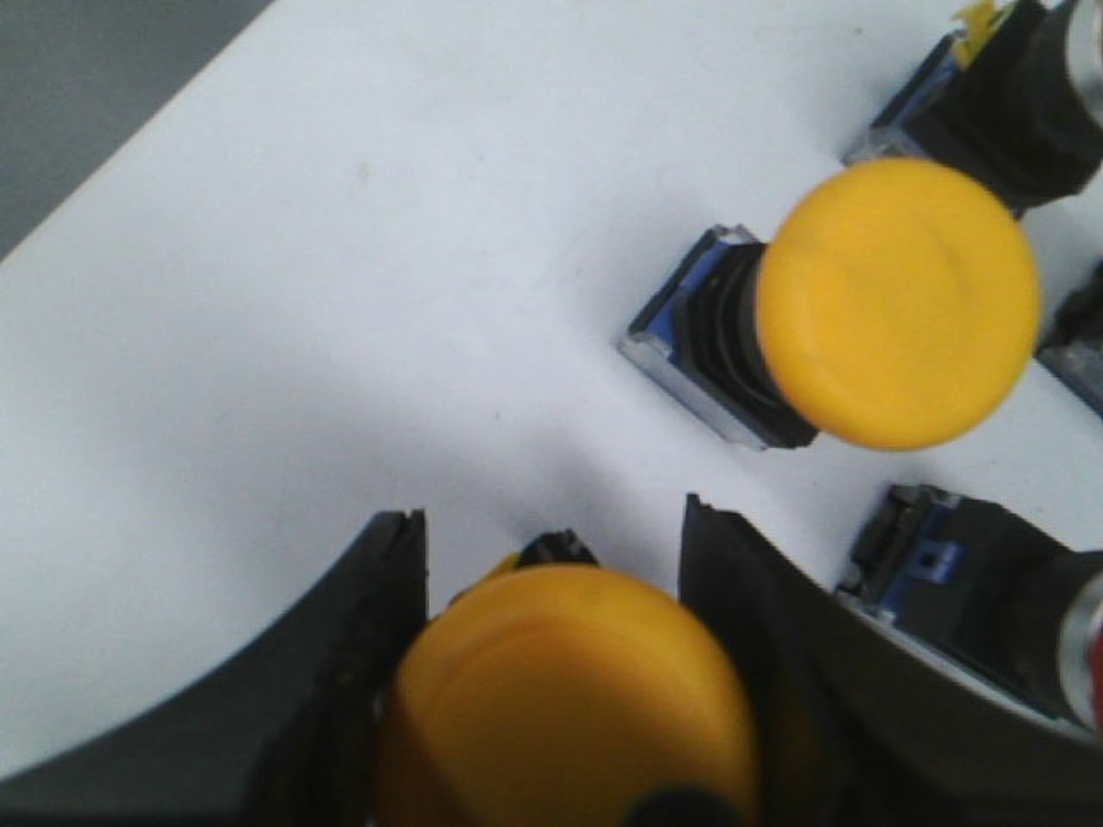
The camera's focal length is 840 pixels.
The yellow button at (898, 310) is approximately 3.8 centimetres in width.
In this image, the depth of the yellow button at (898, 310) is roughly 10.9 centimetres.
